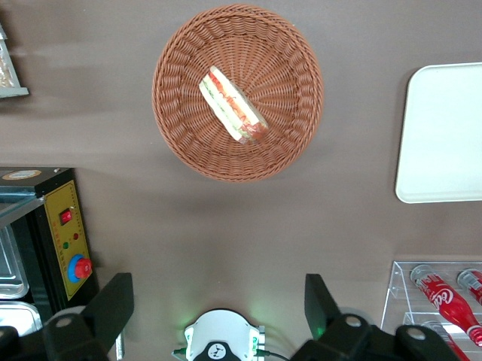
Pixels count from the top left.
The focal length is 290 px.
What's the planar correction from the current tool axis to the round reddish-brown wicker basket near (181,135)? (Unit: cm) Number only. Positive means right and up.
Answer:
-10.1, 7.8
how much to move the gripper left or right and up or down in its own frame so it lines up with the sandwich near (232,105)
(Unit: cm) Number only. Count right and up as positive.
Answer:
-0.3, 12.5
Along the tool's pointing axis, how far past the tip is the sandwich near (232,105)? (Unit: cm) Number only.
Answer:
32.1
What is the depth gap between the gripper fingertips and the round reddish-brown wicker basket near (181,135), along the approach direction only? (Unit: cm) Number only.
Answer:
40.1
